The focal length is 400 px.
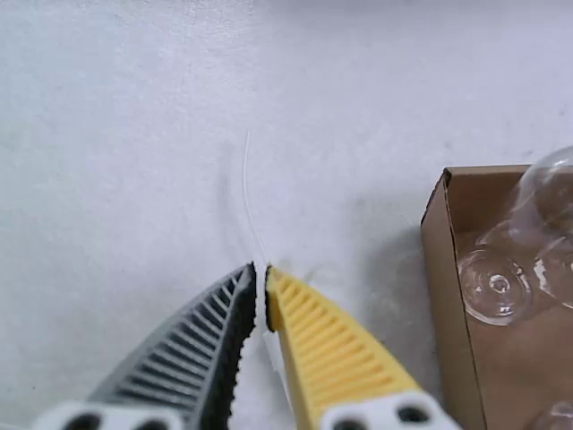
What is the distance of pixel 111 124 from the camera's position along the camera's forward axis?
0.811 feet

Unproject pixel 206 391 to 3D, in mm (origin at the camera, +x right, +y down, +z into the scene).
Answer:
(-16, 35, 80)

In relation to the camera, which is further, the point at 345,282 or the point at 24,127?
the point at 24,127

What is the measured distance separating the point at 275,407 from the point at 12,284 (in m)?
0.14

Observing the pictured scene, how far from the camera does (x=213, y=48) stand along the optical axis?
0.28m

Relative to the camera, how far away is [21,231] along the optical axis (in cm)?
21.6

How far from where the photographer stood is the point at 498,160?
22.8 cm

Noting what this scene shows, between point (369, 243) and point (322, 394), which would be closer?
point (322, 394)

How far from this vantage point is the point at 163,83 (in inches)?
10.29

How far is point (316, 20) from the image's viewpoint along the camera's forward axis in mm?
286

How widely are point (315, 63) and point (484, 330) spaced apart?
187mm

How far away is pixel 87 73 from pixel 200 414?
0.851 feet

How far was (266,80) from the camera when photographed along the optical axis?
261 mm

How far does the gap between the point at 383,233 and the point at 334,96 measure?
97mm

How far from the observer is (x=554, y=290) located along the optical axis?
7.61 inches

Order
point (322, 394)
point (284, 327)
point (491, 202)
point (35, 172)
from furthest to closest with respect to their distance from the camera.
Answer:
point (35, 172) → point (491, 202) → point (284, 327) → point (322, 394)

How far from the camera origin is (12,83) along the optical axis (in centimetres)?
26.4

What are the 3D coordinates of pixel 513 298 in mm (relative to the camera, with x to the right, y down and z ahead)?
(108, 40, 194)

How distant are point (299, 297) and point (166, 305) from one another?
0.330 ft

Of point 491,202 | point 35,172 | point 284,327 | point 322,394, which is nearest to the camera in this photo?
point 322,394

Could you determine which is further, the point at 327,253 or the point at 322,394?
the point at 327,253

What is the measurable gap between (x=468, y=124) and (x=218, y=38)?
0.571 ft

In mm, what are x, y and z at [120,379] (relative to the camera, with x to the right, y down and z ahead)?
(-34, 33, 83)
